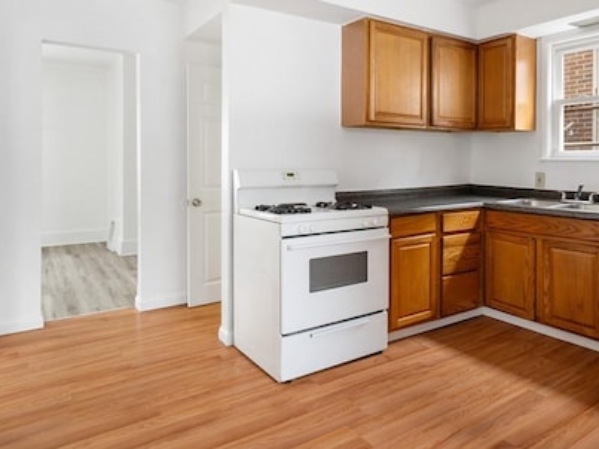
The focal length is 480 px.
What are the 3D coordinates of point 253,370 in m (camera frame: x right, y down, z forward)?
(-0.26, 0.85, 2.92)

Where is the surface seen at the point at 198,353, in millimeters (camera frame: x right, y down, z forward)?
(-631, 813, 3219)

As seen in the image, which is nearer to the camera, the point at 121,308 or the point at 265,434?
the point at 265,434

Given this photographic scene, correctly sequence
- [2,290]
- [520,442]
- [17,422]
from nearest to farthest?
[520,442]
[17,422]
[2,290]

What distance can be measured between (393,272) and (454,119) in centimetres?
148

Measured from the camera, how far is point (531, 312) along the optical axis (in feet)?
10.7

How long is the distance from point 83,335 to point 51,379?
73 cm

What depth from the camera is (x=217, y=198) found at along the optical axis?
431 cm

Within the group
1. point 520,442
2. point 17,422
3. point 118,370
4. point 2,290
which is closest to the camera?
point 520,442

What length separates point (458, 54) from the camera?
3819 millimetres

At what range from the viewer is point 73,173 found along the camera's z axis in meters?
7.14

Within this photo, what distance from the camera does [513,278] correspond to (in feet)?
11.1

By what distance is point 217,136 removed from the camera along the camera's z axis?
14.0 feet

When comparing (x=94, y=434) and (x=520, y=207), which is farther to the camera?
(x=520, y=207)

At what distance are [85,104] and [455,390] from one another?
645 cm

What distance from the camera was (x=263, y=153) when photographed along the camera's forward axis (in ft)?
11.1

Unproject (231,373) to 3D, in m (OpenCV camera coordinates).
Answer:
(-0.38, 0.86, 2.90)

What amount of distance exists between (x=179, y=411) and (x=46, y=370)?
40.4 inches

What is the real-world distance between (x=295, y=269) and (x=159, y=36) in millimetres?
2462

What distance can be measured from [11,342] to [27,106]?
163cm

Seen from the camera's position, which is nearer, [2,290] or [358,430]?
[358,430]

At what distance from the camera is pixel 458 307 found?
352cm

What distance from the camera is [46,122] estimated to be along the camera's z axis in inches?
270
